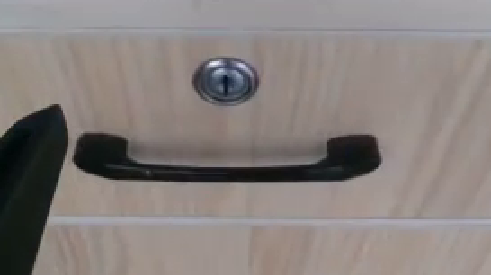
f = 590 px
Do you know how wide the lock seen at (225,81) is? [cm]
Around 2.5 cm, I'd say.
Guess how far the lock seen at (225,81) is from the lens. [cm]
The camera is 22.9 cm from the lock seen at (225,81).
